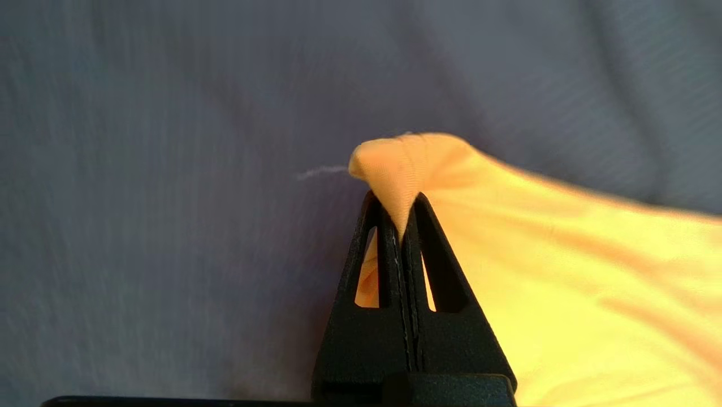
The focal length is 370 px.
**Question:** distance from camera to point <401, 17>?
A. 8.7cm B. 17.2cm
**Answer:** B

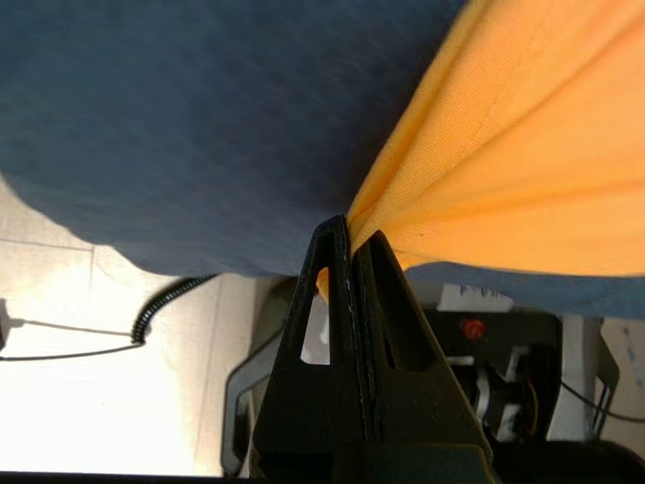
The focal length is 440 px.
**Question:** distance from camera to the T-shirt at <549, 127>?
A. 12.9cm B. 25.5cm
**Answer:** A

